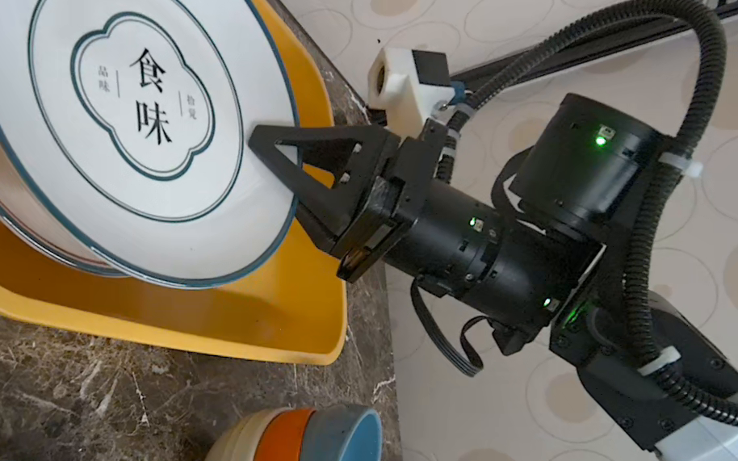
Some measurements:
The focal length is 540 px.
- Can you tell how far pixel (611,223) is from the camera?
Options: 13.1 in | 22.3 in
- 13.1 in
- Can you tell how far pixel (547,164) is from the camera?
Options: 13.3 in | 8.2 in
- 13.3 in
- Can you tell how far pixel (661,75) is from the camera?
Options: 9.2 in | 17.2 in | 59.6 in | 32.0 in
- 32.0 in
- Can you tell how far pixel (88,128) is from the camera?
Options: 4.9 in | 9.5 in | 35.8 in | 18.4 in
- 9.5 in
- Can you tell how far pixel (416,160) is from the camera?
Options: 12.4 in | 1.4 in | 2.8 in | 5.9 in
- 12.4 in
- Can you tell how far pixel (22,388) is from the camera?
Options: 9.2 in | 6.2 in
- 9.2 in
